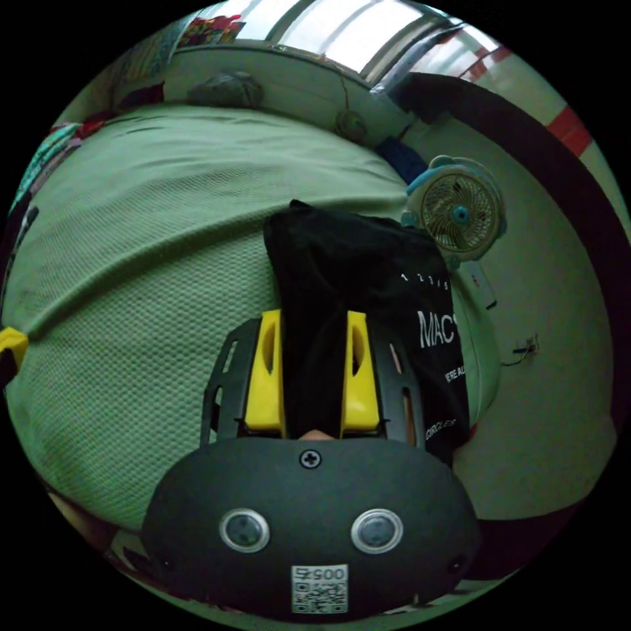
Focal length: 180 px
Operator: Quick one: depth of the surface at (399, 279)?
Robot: 199 mm
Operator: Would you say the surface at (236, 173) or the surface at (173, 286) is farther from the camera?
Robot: the surface at (236, 173)
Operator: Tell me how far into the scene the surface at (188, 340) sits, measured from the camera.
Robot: 146 mm
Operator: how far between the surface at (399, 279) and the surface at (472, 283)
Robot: 613 mm
